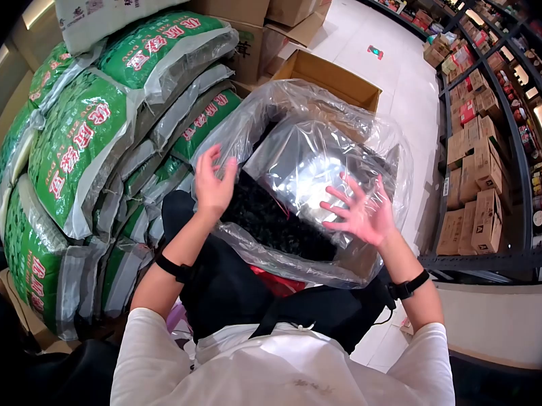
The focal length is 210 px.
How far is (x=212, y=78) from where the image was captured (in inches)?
24.19

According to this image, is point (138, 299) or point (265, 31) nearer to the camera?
point (138, 299)

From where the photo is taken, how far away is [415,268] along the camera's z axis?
0.322m

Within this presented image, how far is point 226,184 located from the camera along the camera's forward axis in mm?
377

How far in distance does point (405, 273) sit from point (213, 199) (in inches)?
15.56

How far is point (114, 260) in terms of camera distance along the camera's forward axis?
599 mm

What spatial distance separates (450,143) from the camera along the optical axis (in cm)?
107.0

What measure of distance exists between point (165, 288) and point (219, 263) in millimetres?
177

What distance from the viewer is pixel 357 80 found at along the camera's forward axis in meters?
0.721

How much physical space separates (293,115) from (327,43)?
145.3cm

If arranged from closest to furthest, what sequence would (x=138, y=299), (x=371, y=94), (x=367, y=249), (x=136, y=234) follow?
(x=138, y=299) < (x=367, y=249) < (x=136, y=234) < (x=371, y=94)

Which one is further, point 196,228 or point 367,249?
point 367,249

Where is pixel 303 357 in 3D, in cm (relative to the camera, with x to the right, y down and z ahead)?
(5.3, 26.7, 28.4)

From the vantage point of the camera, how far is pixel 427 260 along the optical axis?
98.9cm

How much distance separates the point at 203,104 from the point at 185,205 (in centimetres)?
40.1

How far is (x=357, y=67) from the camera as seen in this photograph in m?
1.346

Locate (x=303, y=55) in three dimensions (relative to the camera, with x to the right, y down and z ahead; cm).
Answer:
(13.5, -63.5, 72.4)

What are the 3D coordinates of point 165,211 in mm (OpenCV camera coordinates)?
(-286, 23, 512)

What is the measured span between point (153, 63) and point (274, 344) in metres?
0.690

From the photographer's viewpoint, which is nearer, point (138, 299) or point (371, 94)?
point (138, 299)

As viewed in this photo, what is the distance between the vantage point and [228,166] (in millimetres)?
390

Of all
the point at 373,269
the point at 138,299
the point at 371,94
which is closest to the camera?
the point at 138,299

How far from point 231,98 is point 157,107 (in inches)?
14.97
